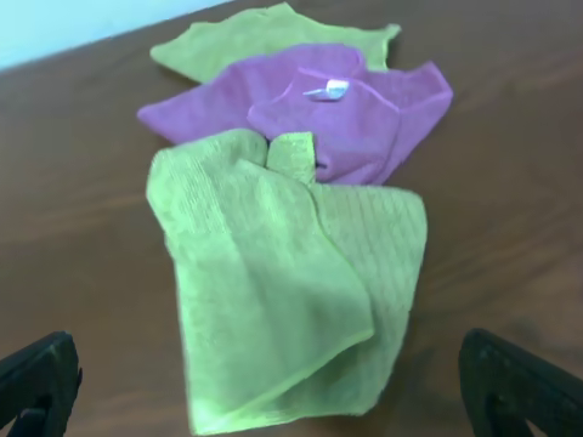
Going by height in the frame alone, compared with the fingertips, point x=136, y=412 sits lower.
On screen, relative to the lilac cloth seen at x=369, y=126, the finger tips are lower.
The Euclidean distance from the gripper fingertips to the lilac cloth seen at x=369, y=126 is 10 in.
